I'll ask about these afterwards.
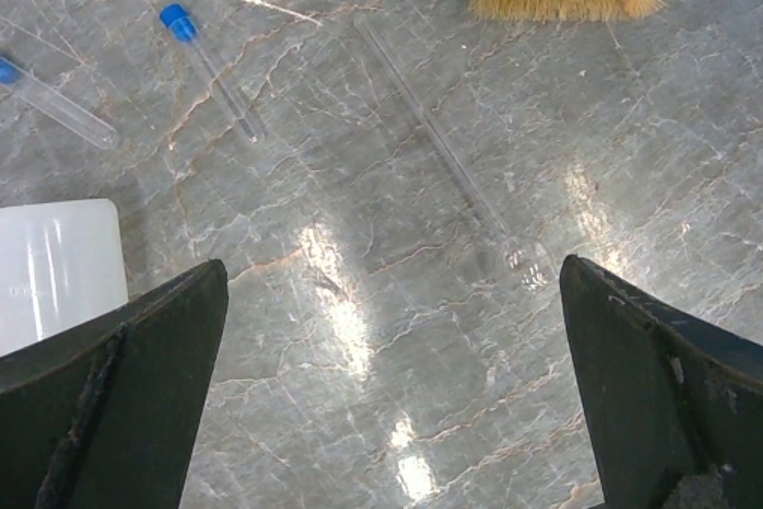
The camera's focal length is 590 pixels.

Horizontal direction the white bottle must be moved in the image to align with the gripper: right.
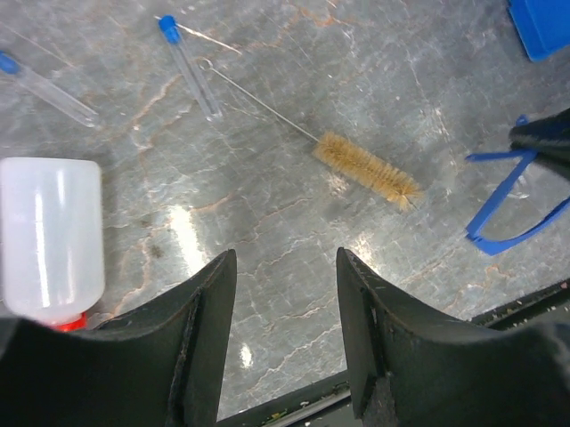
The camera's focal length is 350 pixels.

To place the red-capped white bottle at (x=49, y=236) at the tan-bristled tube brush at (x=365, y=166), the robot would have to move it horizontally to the right in the image.
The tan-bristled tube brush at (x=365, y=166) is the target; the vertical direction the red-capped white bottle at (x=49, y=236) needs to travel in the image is up.
